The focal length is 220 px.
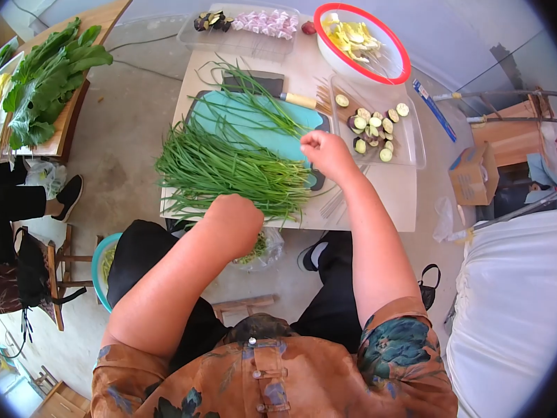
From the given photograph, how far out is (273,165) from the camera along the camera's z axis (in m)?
0.484

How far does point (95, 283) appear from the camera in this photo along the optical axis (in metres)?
0.547

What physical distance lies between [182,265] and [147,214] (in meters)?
0.637

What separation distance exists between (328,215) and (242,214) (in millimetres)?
326

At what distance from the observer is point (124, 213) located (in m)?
0.705

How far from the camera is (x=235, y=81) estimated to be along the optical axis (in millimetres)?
513

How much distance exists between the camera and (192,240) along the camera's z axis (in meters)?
0.246

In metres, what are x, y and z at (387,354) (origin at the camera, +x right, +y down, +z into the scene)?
(0.142, 0.186, 0.201)

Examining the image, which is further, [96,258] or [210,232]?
[96,258]

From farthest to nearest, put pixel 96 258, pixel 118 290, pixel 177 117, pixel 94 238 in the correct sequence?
pixel 94 238, pixel 96 258, pixel 177 117, pixel 118 290

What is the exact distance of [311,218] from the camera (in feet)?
1.834

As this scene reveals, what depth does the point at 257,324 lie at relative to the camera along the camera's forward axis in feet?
1.476

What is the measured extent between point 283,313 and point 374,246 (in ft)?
2.169

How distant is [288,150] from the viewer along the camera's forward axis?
538 millimetres

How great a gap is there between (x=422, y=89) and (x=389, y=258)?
135.4 centimetres

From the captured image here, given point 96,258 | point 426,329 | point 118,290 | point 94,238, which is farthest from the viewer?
point 94,238

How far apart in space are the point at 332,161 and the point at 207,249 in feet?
0.821

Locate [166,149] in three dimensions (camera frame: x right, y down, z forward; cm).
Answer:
(-28.2, -14.8, 47.2)

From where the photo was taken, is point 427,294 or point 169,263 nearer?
point 169,263

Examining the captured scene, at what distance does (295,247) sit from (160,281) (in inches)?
25.81

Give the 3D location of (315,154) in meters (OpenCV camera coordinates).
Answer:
(0.069, -0.101, 0.385)

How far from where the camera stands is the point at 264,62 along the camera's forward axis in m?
0.479
